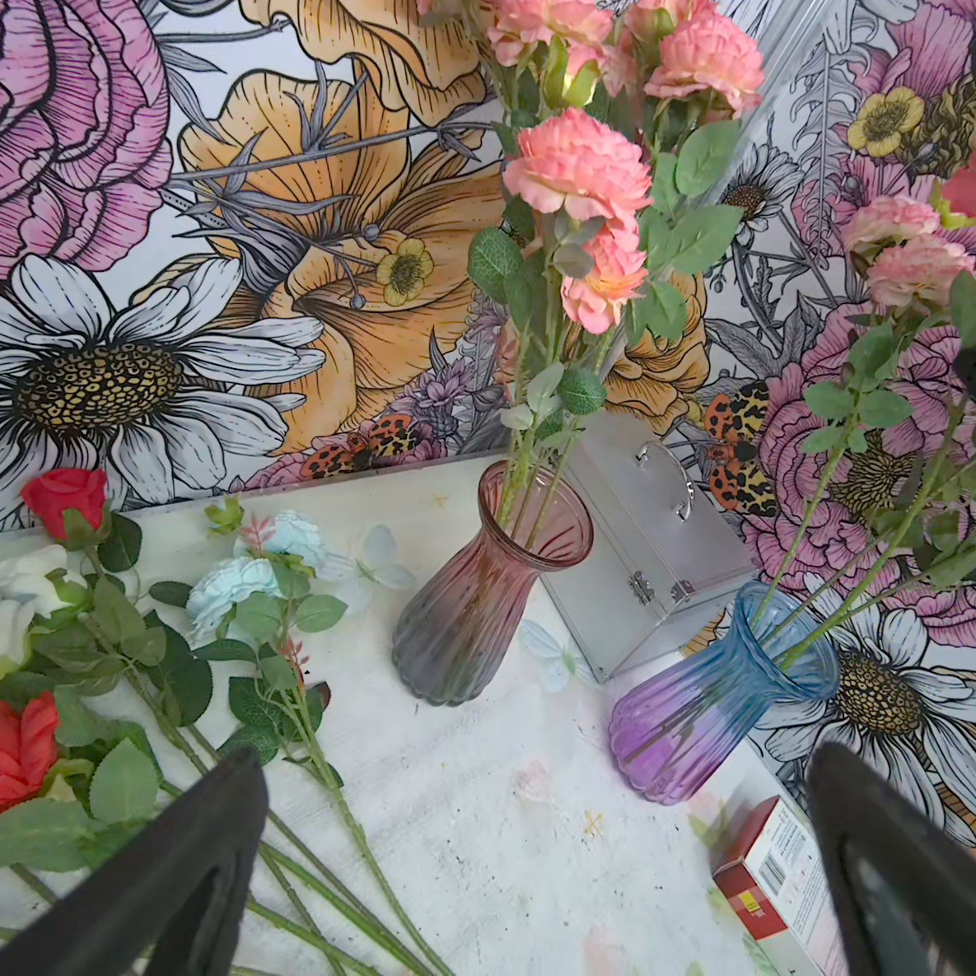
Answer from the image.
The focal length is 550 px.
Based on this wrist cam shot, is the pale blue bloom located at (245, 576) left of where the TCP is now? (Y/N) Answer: Y
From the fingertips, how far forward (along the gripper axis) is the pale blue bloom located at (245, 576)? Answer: approx. 296 millimetres
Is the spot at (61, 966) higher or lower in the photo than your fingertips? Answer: lower
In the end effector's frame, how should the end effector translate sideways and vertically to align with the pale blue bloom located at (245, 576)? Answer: left: 239 millimetres, down: 185 millimetres
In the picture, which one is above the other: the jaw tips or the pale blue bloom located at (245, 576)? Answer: the pale blue bloom located at (245, 576)
